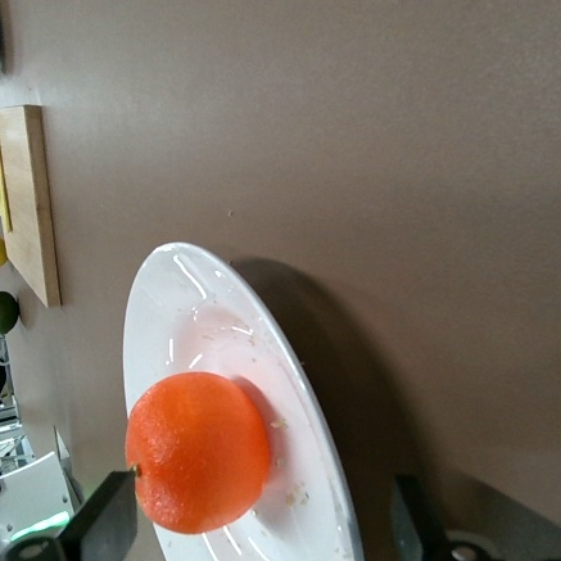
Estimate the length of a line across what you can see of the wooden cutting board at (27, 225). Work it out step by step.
True span ≈ 23.4 cm
Opposite edges: (16, 107), (34, 293)
Apparent span = √((34 - 16)² + (293 - 107)²) = 187 px
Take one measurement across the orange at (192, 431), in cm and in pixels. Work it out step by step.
True span ≈ 7.0 cm
Opposite edges: (176, 376), (219, 526)
Apparent span = √((219 - 176)² + (526 - 376)²) = 156 px
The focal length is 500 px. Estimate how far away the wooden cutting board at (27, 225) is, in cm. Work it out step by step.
Distance from the camera = focal length · true span / apparent span = 500 · 23.4 / 187 = 62.6 cm
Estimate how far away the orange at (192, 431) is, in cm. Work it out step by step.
Distance from the camera = focal length · true span / apparent span = 500 · 7.0 / 156 = 22.4 cm
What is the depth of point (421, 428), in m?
0.17
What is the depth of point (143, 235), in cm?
35.2
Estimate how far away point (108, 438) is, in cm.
53.1
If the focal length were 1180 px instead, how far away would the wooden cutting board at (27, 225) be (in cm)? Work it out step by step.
Distance from the camera = focal length · true span / apparent span = 1180 · 23.4 / 187 = 147.7 cm
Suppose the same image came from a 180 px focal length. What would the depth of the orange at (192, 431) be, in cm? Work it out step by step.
Distance from the camera = focal length · true span / apparent span = 180 · 7.0 / 156 = 8.1 cm
